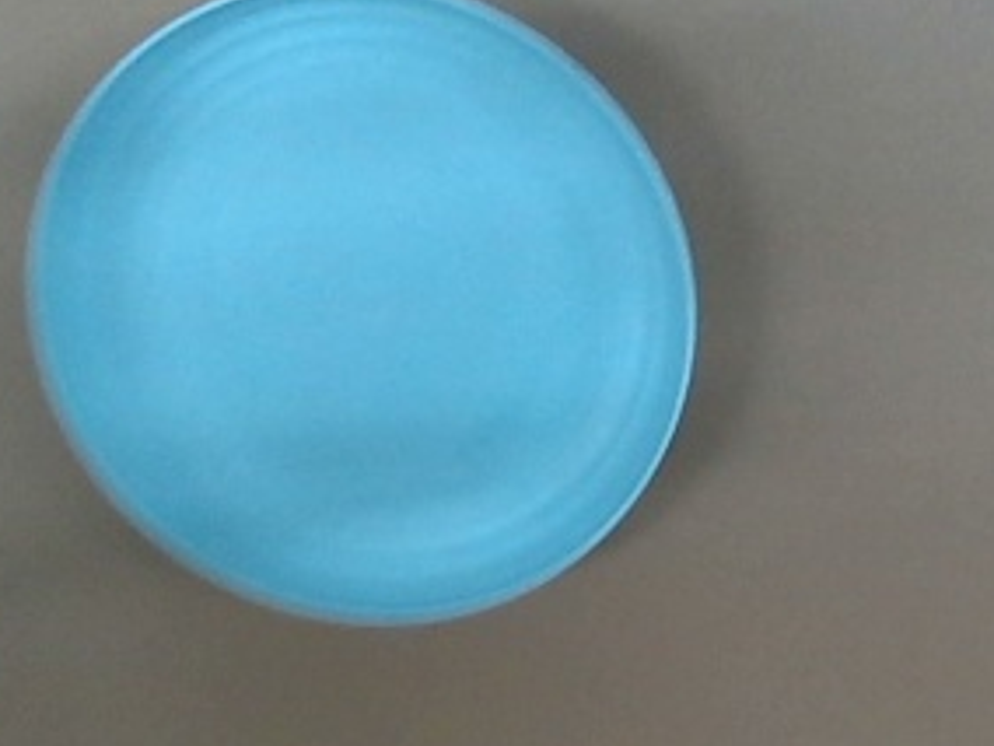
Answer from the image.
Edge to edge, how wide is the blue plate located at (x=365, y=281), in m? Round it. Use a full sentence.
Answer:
The real width of the blue plate located at (x=365, y=281) is roughly 0.20 m.
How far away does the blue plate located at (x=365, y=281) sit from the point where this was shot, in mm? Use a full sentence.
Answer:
Measured from the camera, the blue plate located at (x=365, y=281) is 420 mm away.
